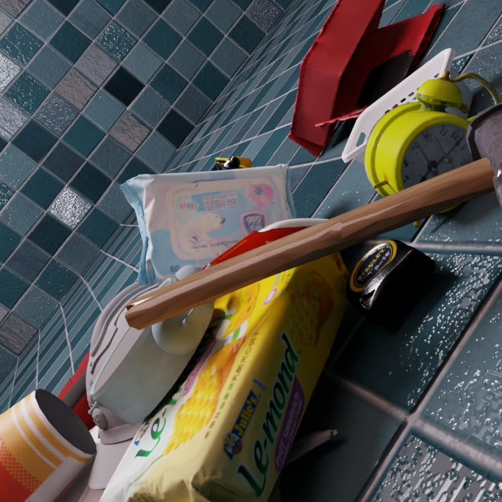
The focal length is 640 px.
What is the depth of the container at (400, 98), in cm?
61.6
